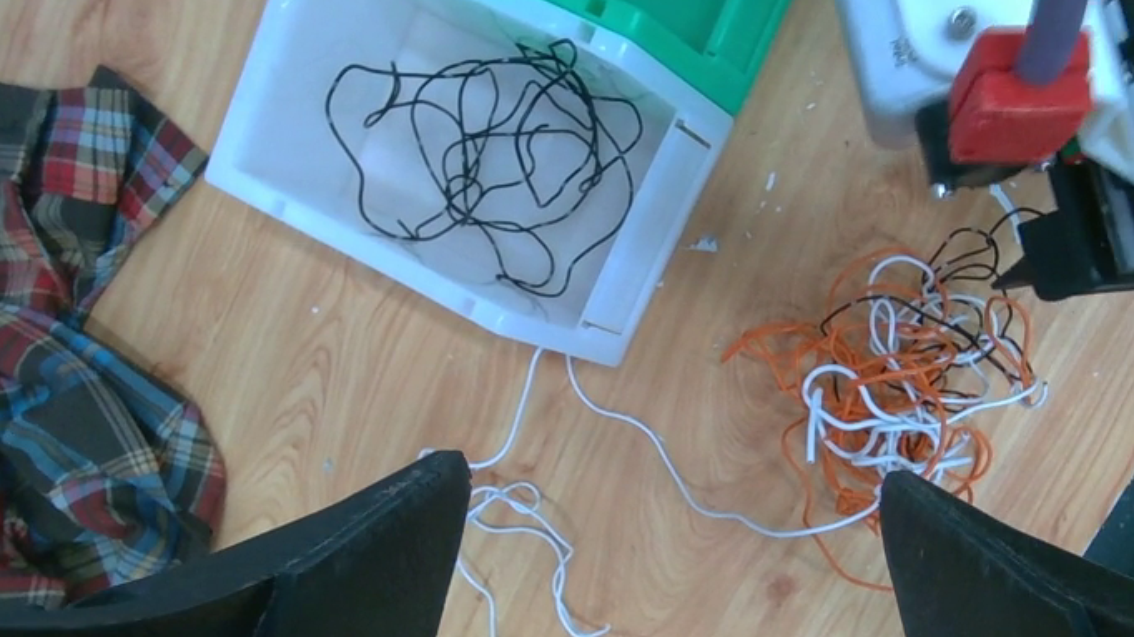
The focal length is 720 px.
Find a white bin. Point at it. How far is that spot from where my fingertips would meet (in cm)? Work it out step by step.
Where the fingertips would meet: at (671, 474), depth ≈ 14.9 cm
White bin: at (280, 137), depth ≈ 30.2 cm
Ahead = object depth - fingertip depth = 30.2 - 14.9 = 15.3 cm
Right of the fingertips ≈ -16.6 cm
Down from the fingertips ≈ -12.3 cm
Distance = sqrt(ahead^2 + right^2 + down^2) = sqrt(15.3^2 + (-16.6)^2 + (-12.3)^2) = 25.7 cm
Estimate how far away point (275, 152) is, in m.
0.302
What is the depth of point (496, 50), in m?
0.339
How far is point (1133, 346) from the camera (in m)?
0.322
